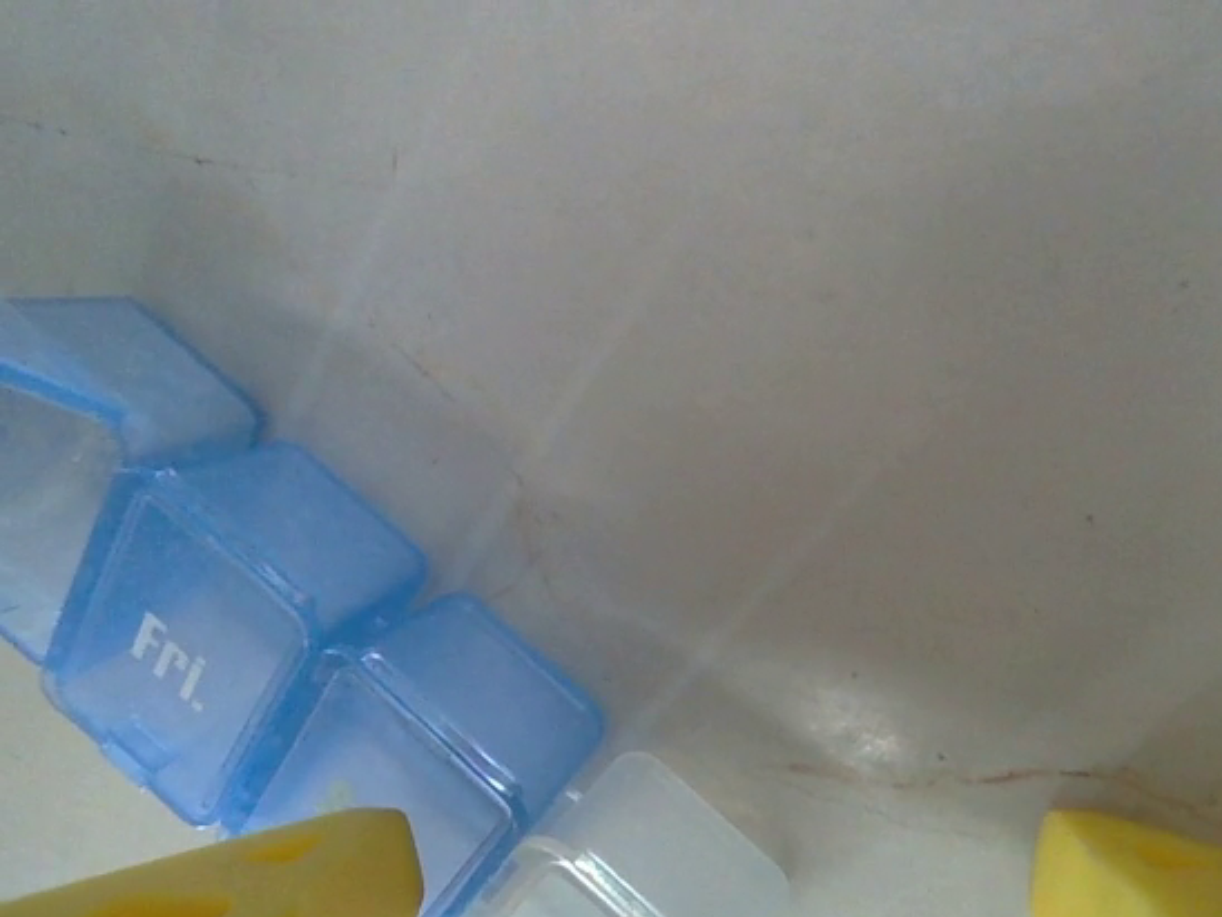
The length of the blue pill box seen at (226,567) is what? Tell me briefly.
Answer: 43 mm.
